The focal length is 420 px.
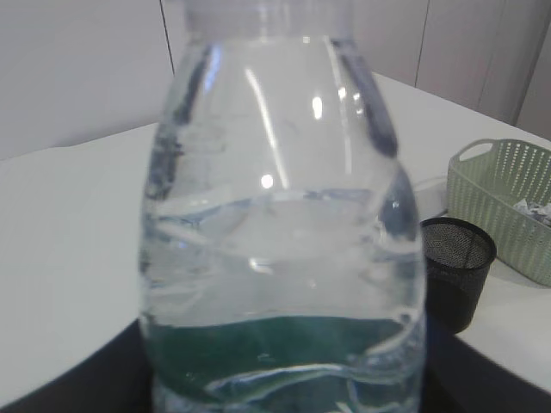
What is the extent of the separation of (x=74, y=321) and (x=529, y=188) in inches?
25.41

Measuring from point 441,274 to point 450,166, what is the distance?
0.21 meters

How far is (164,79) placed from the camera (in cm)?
93.0

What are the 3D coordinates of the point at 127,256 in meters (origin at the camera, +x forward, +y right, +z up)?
(0.591, -0.206, -0.090)

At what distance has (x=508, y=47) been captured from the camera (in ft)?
5.22

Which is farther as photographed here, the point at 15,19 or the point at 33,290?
the point at 15,19

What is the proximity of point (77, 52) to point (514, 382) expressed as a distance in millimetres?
903

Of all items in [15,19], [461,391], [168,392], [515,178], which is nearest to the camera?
[461,391]

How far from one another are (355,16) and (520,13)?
0.79 meters

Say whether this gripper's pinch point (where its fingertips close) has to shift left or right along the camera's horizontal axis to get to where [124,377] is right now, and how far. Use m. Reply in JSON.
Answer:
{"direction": "left", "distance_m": 0.028}

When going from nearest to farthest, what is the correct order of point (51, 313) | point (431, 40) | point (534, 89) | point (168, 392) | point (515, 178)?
point (168, 392) → point (51, 313) → point (515, 178) → point (431, 40) → point (534, 89)

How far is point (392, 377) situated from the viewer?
95mm

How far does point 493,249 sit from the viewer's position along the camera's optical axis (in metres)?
0.44

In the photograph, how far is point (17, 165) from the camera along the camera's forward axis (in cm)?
80.5

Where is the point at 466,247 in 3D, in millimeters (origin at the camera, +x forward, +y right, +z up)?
(483, 215, -63)

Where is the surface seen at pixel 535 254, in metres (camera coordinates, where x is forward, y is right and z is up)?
(0.506, 0.307, -0.074)

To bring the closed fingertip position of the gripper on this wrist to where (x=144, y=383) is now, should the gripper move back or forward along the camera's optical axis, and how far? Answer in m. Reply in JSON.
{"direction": "back", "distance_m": 0.049}

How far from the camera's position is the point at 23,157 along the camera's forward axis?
828mm

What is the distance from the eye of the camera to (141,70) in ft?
2.93

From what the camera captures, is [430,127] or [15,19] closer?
[15,19]

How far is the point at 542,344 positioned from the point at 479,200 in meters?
0.18

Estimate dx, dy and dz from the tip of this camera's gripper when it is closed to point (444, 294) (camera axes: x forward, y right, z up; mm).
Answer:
(322, 172, -75)

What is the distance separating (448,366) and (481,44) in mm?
1661

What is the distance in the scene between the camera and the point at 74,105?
2.810 ft

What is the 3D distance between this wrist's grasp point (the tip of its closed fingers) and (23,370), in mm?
462

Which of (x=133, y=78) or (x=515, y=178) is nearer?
(x=515, y=178)

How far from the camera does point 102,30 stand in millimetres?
817
